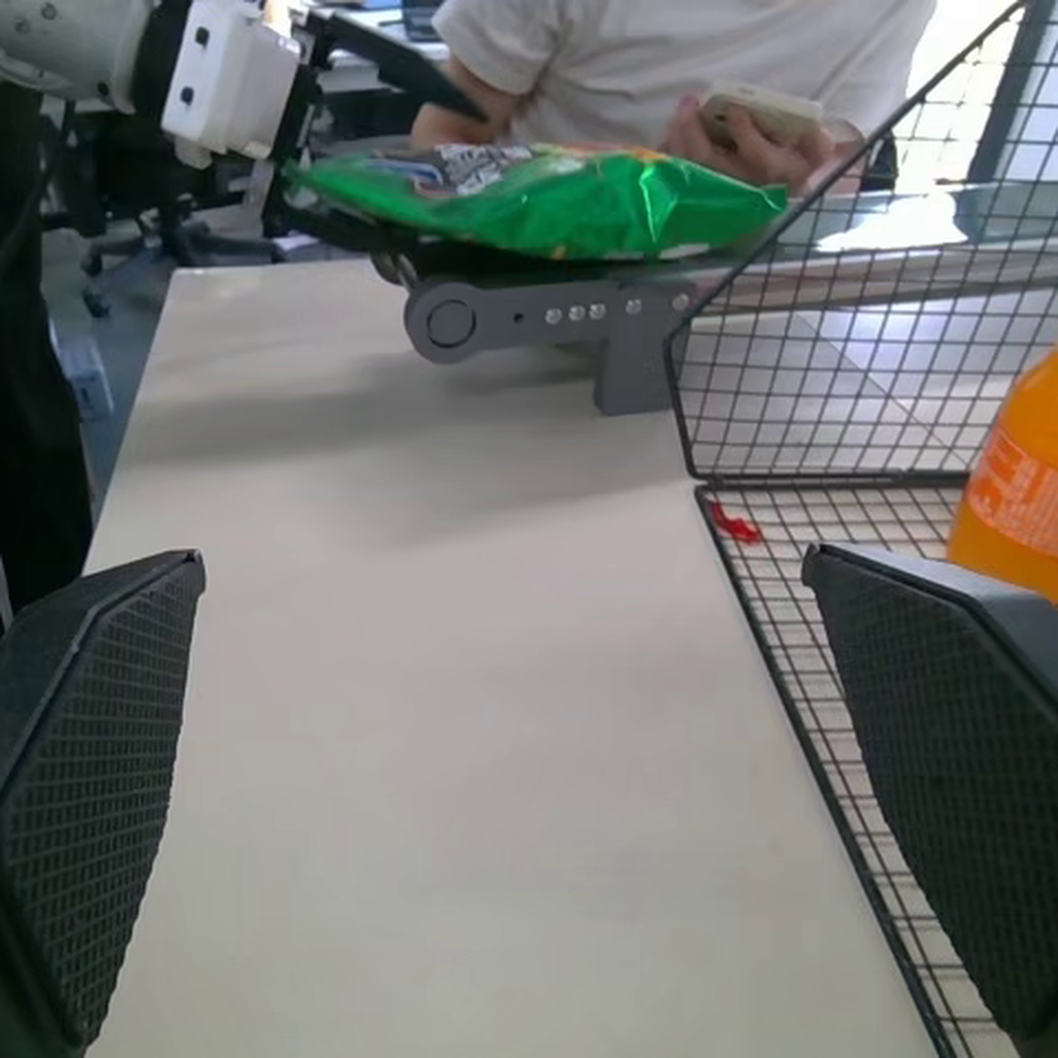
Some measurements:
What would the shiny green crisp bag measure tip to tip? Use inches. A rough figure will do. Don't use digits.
Eight inches.
